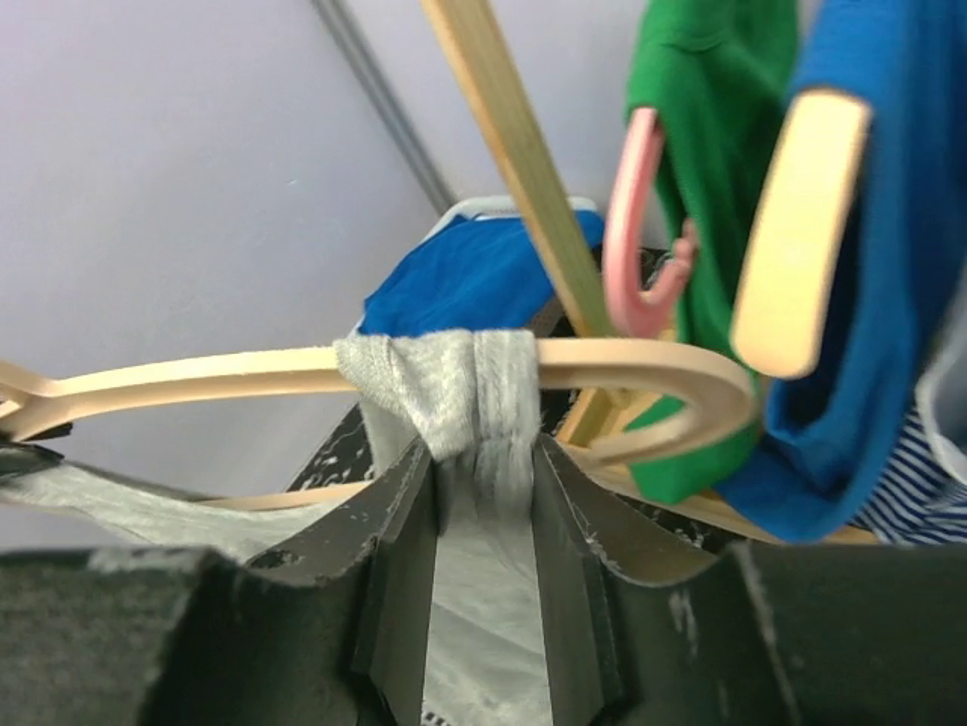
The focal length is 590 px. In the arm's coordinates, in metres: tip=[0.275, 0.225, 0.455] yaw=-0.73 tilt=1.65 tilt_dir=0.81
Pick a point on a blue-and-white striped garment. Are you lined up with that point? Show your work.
Blue-and-white striped garment: pixel (917, 505)
Spot straight below the gripper: (482, 446)
Error right in the image ≈ 0.181 m
Error up in the image ≈ 0.144 m (measured in the arm's xy plane; from this camera angle, the point appears below the landing spot)
Image right, in the arm's axes = (cos(yaw), sin(yaw)) = (cos(-0.73), sin(-0.73)) = (0.745, -0.667)
Image up, in the arm's axes = (-sin(yaw), cos(yaw)) = (0.667, 0.745)
Move = error right × image right + error up × image up = 0.181 × (0.745, -0.667) + 0.144 × (0.667, 0.745) = (0.231, -0.013) m
New position = tip + move = (0.275, 0.225) + (0.231, -0.013) = (0.506, 0.212) m
Length of the move = √(0.231² + (-0.013)²) = 0.231 m
Lined up (within 0.02 m)? 0.231 ≥ 0.02, so no
